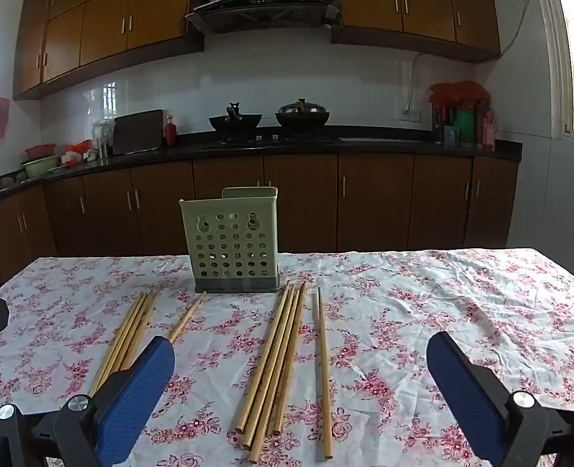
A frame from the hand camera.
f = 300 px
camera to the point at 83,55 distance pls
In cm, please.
Estimated at 144.2 cm.
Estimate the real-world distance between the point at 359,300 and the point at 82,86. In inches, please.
It comes to 103.6 in.
